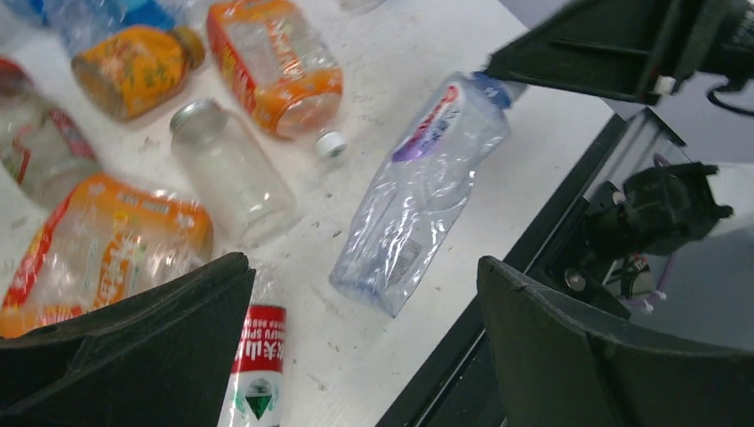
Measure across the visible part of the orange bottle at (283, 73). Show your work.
True size ≈ 11.2 cm
Opposite edges: (242, 103), (325, 45)
Size in pixels = √((325 − 242)² + (103 − 45)²) = 101 px
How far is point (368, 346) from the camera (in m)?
0.38
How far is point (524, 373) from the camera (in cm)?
10.0
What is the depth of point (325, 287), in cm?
38.6
